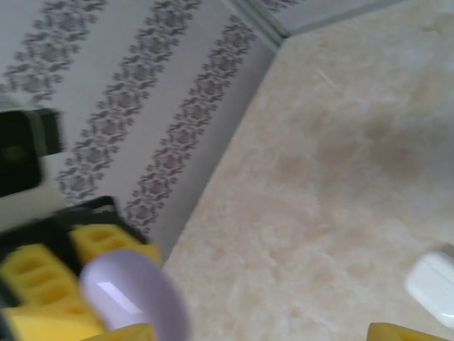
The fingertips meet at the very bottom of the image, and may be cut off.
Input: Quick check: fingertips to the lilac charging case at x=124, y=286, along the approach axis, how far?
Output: Depth-wise, along the approach, the lilac charging case at x=124, y=286 lies in front of the fingers by 0.024 m.
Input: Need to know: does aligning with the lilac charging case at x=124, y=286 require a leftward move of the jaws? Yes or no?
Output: Yes.
